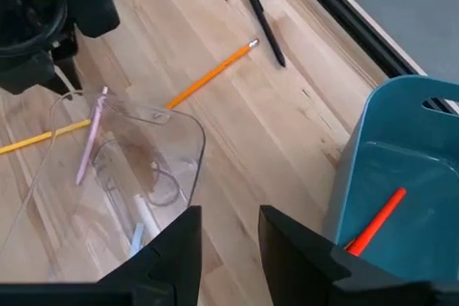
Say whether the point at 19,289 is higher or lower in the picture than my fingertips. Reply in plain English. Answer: In the picture, the point at 19,289 appears lower than the fingertips.
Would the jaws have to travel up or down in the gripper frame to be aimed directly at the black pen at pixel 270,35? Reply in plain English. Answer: In gripper coordinates, pointing straight at the black pen at pixel 270,35 requires the gripper to move up.
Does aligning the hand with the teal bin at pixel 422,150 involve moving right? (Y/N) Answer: Y
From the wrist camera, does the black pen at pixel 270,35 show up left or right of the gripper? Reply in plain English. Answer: With the gripper as reference, the black pen at pixel 270,35 sits to the right.
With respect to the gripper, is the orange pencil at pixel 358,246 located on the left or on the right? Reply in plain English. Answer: Relative to the end effector, the orange pencil at pixel 358,246 falls on the right.
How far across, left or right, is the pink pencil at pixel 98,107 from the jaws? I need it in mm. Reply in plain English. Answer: The left/right gap between the gripper fingers and the pink pencil at pixel 98,107 measures 162 mm left.
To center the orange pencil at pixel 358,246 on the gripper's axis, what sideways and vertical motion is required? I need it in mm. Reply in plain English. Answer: The sideways and vertical offset from the gripper's axis to the orange pencil at pixel 358,246 is 168 mm right and 161 mm down.
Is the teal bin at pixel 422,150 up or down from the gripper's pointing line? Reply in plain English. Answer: In gripper coordinates, the vertical direction toward the teal bin at pixel 422,150 is down.
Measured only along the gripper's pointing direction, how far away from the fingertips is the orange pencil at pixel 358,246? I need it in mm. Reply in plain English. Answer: Measured along the approach axis, the fingertips are short of the orange pencil at pixel 358,246 by 212 mm.
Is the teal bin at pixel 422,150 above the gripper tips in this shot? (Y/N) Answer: Y.
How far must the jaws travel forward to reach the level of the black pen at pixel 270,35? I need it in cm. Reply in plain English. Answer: Only counting the approach direction, the black pen at pixel 270,35 is forward of the fingertip plane by 40.3 cm.
